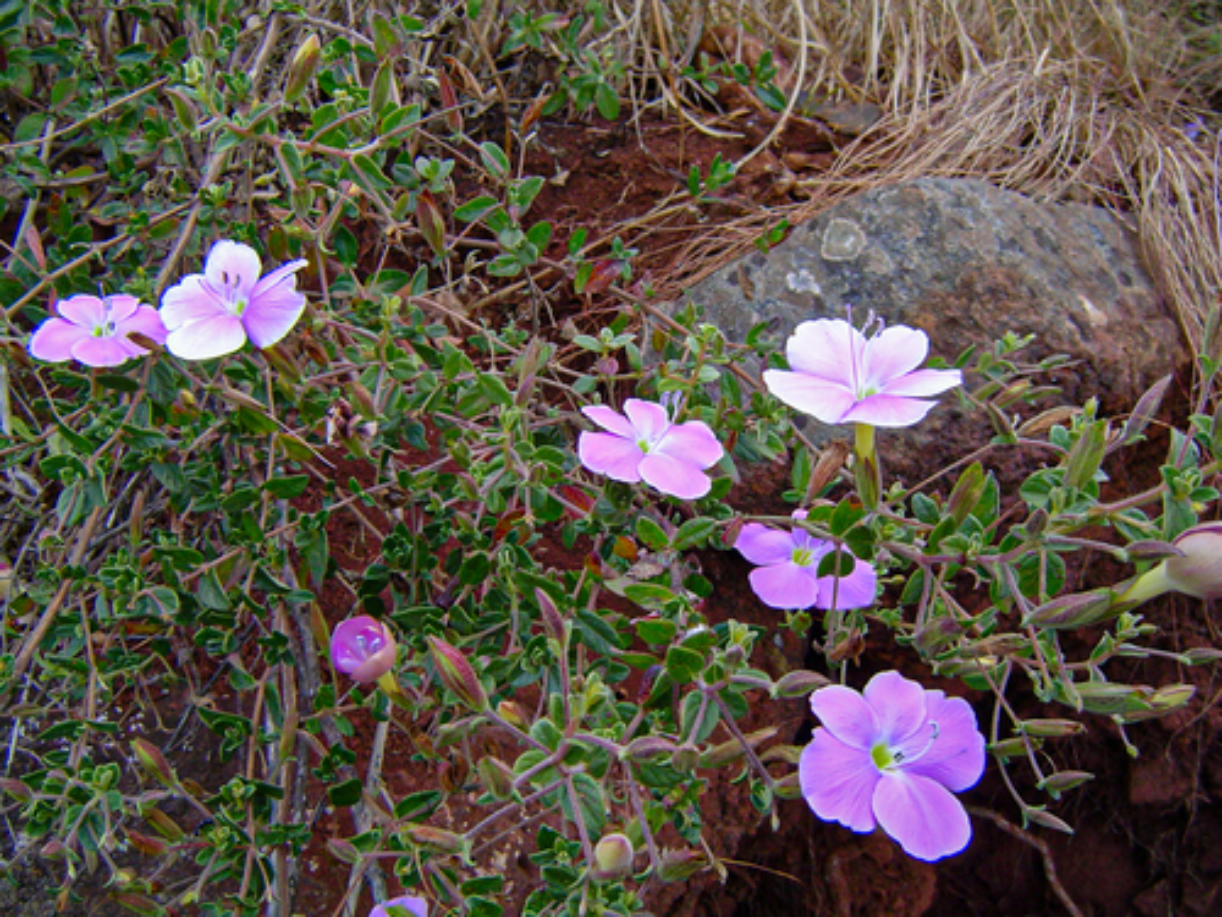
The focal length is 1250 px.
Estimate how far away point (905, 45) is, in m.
0.398
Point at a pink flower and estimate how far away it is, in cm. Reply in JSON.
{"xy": [859, 375], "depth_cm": 20.9}
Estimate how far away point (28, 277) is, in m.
0.262
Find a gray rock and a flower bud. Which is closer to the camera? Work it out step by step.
Gray rock: pixel (961, 292), depth ~ 31.0 cm
Flower bud: pixel (1074, 610), depth ~ 19.6 cm
Compare the depths: 19.6 < 31.0
Closer: flower bud
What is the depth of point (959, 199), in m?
0.324
